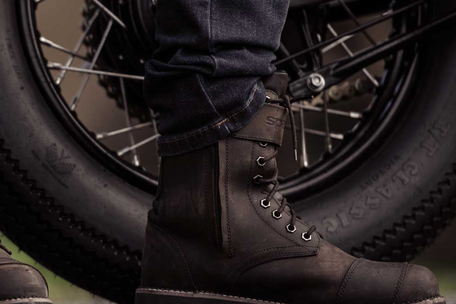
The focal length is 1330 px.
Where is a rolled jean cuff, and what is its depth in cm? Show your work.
Location: (216, 127)
Edge pixels: (161, 156), (266, 97)
Size in the image = sqrt((266 - 161)^2 + (156 - 97)^2) = 120 px
Actual size: about 11.9 cm
Depth = focal length * actual size / size in the image = 1330 * 11.9 / 120 = 131.9 cm
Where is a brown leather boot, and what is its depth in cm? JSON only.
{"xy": [259, 245], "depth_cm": 132.2}
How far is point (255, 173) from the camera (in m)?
1.331
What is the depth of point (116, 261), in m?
1.508
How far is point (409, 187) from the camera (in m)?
1.556
